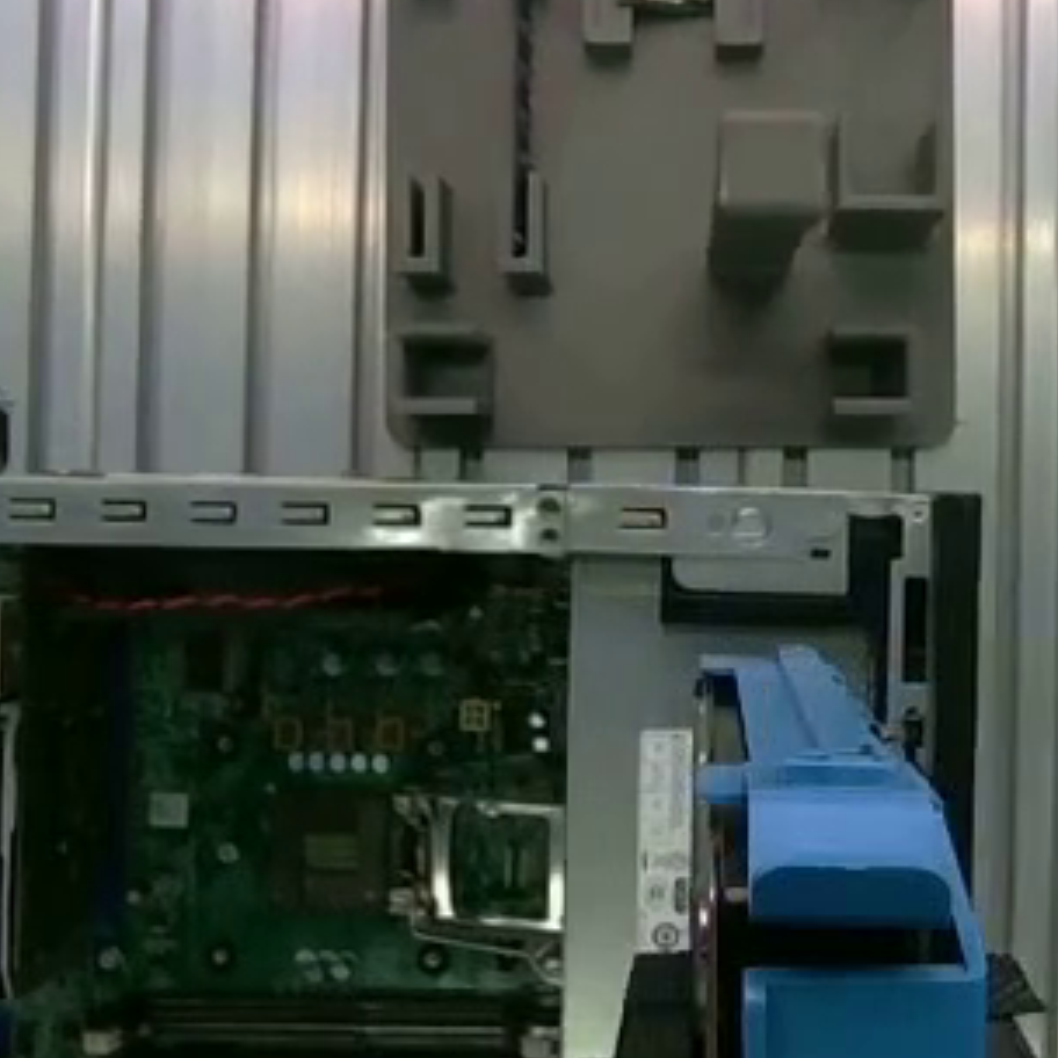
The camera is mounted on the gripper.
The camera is fifty-one centimetres above the table.
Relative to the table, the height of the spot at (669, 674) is sixteen centimetres.
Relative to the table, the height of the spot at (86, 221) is zero centimetres.
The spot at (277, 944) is two centimetres above the table.
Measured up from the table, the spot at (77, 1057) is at two centimetres.
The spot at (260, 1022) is two centimetres above the table.
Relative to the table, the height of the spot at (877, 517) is seventeen centimetres.
